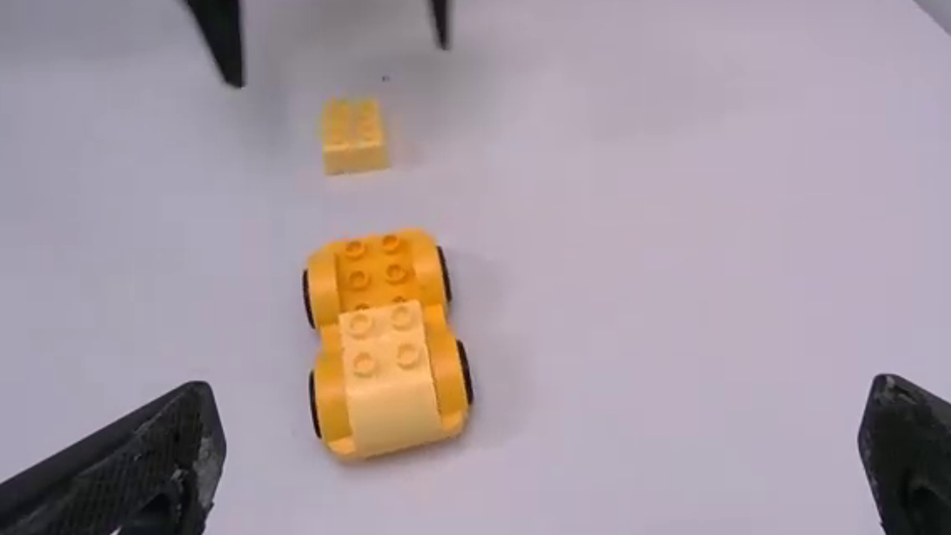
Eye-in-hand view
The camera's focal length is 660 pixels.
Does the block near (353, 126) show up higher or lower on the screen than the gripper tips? The block near (353, 126) is higher in the frame.
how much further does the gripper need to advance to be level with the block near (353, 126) Roughly 25.1 centimetres ahead of the tips.
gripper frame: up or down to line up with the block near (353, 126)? It's down in the gripper's frame.
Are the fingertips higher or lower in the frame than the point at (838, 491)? In the frame, the fingertips appear higher than the point at (838, 491).
